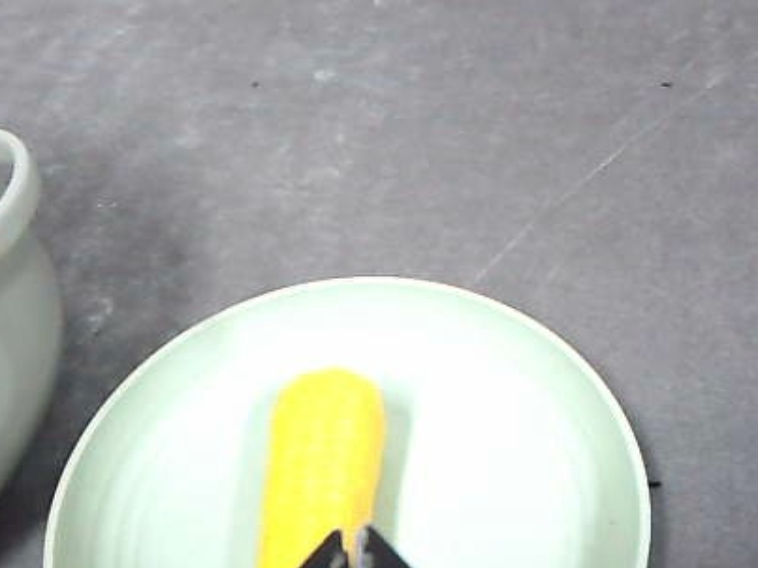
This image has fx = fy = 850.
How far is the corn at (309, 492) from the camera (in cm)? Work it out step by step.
True size ≈ 3.8 cm
Opposite edges: (261, 487), (375, 501)
Size in the image = sqrt((375 - 261)^2 + (501 - 487)^2) = 115 px
Depth = focal length * true size / size in the image = 850 * 3.8 / 115 = 28.1 cm
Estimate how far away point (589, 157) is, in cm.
41.5
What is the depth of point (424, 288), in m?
0.339
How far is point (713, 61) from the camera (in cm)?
45.0
